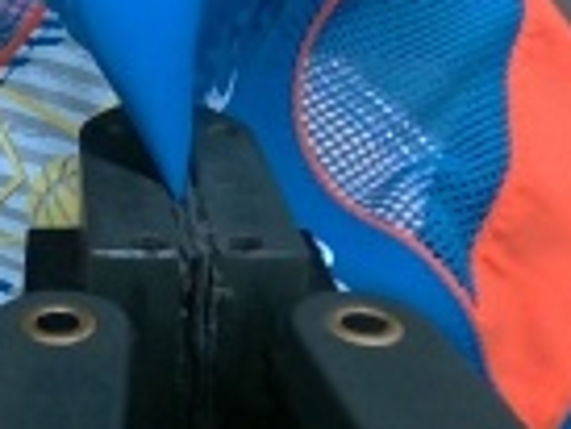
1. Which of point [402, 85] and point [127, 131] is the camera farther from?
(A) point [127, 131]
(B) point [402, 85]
B
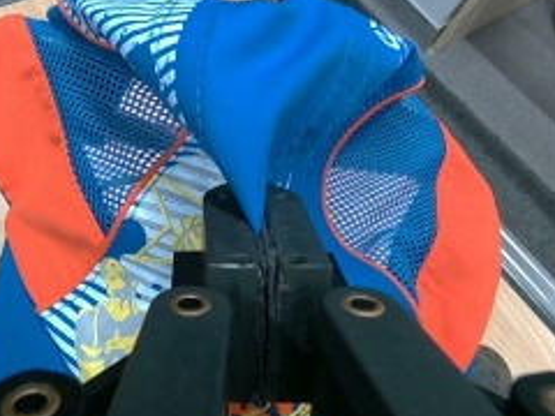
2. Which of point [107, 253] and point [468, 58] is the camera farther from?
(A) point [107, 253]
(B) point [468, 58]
B
